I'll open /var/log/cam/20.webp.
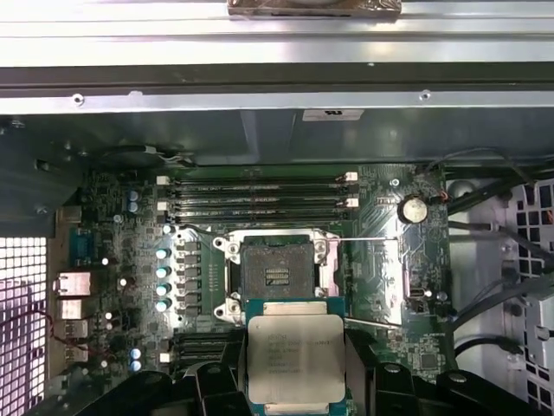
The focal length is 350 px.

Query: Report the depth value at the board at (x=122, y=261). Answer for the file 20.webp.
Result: ~27.7 centimetres
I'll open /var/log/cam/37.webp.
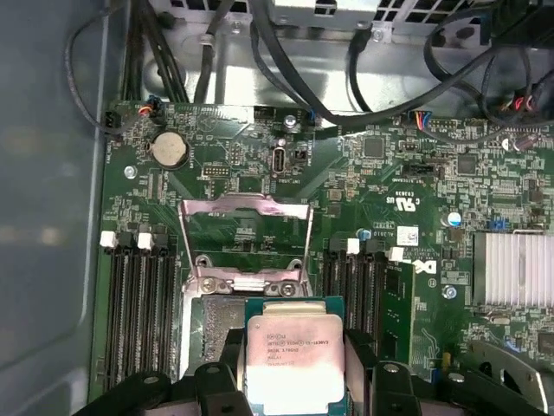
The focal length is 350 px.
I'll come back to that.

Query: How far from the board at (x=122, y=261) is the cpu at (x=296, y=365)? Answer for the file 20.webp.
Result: ~18.5 centimetres
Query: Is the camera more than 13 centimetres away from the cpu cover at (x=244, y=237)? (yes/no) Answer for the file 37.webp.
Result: yes
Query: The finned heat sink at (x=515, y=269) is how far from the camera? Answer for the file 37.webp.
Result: ~19.7 centimetres
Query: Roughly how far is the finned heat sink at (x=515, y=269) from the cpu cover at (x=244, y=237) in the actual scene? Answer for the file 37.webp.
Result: ~15.9 centimetres
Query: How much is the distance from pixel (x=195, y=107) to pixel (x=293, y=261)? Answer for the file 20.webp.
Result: ~16.8 centimetres
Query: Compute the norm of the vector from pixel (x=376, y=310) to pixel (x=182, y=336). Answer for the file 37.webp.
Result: ~11.4 centimetres
